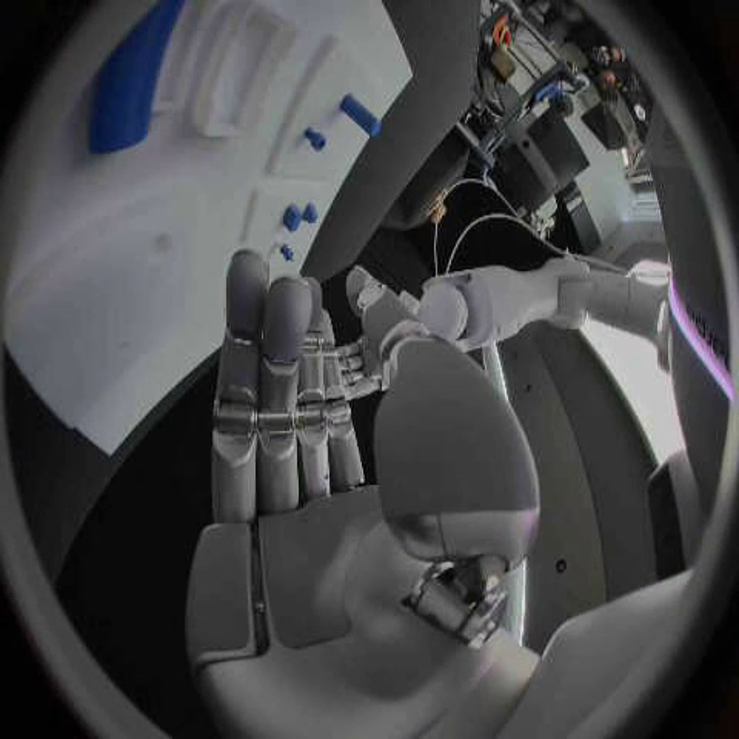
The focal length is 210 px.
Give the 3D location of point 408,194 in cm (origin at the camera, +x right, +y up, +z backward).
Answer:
(29.0, 91.0, -113.9)

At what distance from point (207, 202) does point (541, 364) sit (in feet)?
8.58

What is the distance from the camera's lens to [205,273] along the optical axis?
16.5 centimetres

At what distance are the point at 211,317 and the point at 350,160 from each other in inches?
10.12

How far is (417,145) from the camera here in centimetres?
35.7

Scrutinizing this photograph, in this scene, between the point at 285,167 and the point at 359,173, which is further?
the point at 359,173

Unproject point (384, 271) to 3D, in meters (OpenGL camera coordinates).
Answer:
(0.166, 0.649, -1.627)

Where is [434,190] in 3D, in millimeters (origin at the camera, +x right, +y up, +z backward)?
(449, 913, -1076)

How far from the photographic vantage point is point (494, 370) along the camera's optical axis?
7.688 feet

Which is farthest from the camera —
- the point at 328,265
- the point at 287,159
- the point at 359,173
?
the point at 328,265

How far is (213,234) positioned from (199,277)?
0.04 metres

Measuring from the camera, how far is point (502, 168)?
73.0 centimetres

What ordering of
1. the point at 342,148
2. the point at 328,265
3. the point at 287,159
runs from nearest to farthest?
the point at 287,159 → the point at 342,148 → the point at 328,265

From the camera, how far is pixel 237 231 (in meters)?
0.17

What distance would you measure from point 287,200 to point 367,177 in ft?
0.70

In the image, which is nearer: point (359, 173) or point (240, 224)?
point (240, 224)

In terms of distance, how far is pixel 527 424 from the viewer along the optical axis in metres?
1.72

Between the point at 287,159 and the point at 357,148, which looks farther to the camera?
the point at 357,148

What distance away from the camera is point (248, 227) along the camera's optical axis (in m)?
0.18

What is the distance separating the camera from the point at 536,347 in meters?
1.87

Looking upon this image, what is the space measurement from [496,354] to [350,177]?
2.74 meters

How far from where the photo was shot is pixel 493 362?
7.894 feet

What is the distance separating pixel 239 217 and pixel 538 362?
2.62 metres
